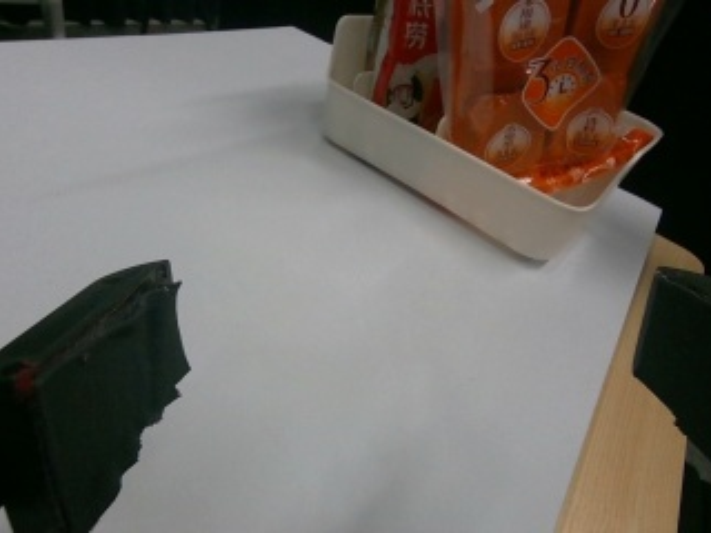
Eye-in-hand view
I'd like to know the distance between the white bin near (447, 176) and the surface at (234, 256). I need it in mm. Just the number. 161
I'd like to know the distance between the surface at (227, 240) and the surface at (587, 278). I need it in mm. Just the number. 252
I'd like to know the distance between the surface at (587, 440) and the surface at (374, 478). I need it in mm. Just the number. 121
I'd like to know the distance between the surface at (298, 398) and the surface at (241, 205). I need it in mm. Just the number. 143
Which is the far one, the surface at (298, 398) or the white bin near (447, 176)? white bin near (447, 176)
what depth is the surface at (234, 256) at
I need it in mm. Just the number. 264
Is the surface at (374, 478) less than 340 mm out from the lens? Yes.
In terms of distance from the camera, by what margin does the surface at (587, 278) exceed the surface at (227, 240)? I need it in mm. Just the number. 73
